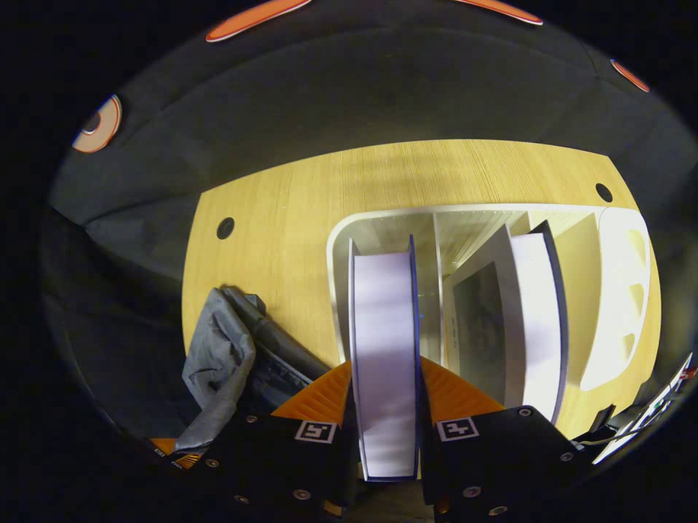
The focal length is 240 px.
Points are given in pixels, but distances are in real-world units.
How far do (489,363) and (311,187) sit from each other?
1.368ft

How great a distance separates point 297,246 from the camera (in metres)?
0.39

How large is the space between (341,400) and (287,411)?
0.091ft

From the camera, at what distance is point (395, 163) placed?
0.39m

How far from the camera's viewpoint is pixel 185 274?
0.47 m

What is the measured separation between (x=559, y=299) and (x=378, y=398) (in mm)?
117

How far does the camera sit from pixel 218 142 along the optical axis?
32.4 cm

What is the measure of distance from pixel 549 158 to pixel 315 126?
0.47 metres

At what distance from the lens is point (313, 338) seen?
34.1 centimetres

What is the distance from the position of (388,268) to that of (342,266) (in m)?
0.07

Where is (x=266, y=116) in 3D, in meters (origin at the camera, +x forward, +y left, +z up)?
(0.283, 0.141, 0.258)

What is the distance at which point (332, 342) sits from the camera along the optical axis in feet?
1.09

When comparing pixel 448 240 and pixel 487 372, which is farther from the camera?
pixel 448 240

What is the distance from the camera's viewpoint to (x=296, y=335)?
34.9 centimetres

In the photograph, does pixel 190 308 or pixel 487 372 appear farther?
pixel 190 308

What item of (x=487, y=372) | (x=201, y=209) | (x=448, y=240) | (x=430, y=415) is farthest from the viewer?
(x=201, y=209)

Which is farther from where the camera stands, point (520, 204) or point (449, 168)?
point (449, 168)

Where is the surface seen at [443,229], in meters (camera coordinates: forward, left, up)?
(0.189, -0.081, 0.033)

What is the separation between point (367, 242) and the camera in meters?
0.21

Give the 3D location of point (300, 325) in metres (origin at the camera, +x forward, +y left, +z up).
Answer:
(0.352, 0.079, -0.115)

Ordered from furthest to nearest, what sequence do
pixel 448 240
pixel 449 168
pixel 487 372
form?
1. pixel 449 168
2. pixel 448 240
3. pixel 487 372

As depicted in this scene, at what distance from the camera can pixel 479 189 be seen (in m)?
0.33

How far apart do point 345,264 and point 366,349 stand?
0.307 feet
